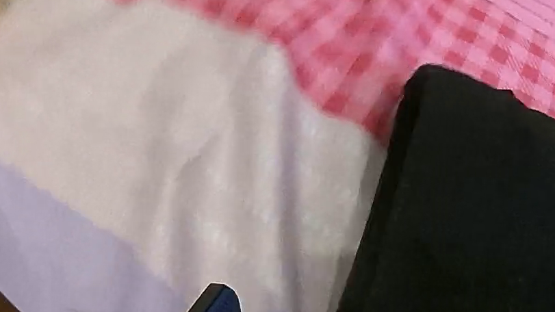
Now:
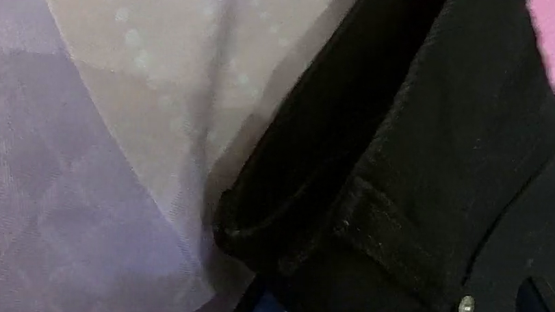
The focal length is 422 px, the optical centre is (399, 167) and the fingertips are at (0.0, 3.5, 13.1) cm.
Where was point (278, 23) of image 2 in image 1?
[328, 225]
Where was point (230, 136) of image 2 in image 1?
out of view
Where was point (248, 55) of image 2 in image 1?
[315, 258]
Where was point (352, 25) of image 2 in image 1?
[379, 199]
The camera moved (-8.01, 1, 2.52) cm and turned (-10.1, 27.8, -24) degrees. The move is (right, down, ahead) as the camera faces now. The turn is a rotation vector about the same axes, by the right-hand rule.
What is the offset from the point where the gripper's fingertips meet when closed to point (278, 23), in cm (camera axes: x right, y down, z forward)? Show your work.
Same point in image 1: (328, 225)
Lens distortion: significant, but it mostly cancels in the depth
Corrected for the turn = (328, 225) rotated by (10.1, -27.8, 24) degrees = (77, 63)
Parallax in x = 77 − 278 = -201 px
Pixels from centre = 77 − 399 = -322 px
Depth = (focal length × move right − pixels from centre × move ahead) / parallax = (422 × (-8.01) − (-322) × 2.52) / (-201) = (-3380.22 − (-811.44)) / (-201) = -2568.78 / (-201) = 12.8 cm
Right of the camera ≈ -3.9 cm
Down from the camera ≈ -4.7 cm
Offset = (right, down, depth) − fingertips = (-3.9, -4.7, 12.8) − (0.0, 3.5, 13.1) = (-3.9, -8.2, -0.3) cm
Between the fingers? no
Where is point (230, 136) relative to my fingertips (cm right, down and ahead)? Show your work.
Same point in image 1: out of view, so can't triangulate
Depth ≈ 11.7 cm
Right of the camera ≈ -4.9 cm
Down from the camera ≈ -0.9 cm
Offset = (right, down, depth) − fingertips = (-4.9, -0.9, 11.7) − (0.0, 3.5, 13.1) = (-4.9, -4.4, -1.4) cm
Between the fingers? no
